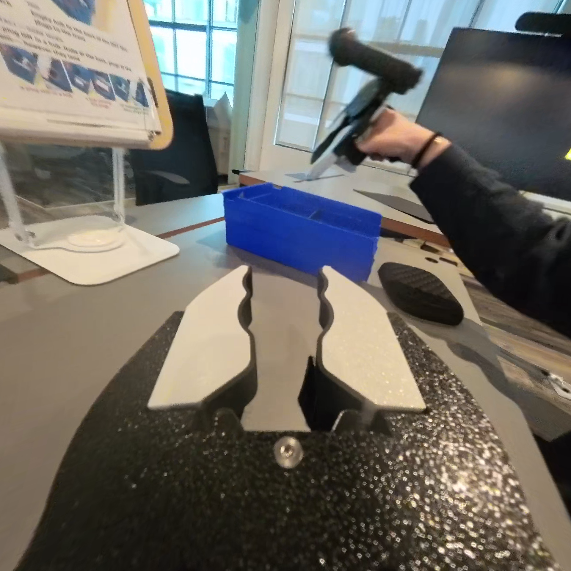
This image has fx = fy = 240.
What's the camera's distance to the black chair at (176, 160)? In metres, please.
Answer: approx. 1.15 metres
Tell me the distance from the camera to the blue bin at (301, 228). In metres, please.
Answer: approx. 0.40 metres
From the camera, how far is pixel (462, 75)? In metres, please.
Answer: approx. 1.95 metres
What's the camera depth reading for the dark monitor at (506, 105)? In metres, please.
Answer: approx. 1.92 metres
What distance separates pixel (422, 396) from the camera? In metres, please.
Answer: approx. 0.06 metres
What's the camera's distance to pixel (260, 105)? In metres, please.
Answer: approx. 3.78 metres
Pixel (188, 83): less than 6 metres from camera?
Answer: yes
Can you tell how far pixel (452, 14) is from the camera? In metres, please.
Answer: approx. 2.75 metres
